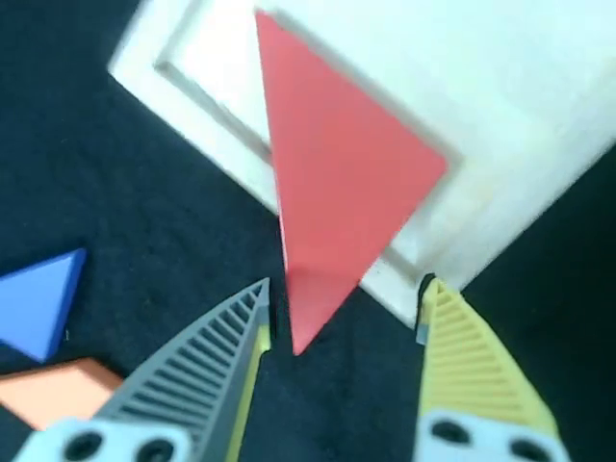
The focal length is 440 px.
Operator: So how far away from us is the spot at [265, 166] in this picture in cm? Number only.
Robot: 13.7
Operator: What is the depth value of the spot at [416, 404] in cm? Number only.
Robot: 15.3
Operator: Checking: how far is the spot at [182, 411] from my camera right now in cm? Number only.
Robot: 8.0
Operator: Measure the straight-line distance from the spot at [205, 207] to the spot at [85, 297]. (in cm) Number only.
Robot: 6.2
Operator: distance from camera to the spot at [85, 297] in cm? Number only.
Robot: 16.6
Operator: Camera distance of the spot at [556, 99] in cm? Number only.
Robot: 12.0
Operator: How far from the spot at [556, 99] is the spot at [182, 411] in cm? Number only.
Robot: 12.1
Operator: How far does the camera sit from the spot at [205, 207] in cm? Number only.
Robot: 14.8
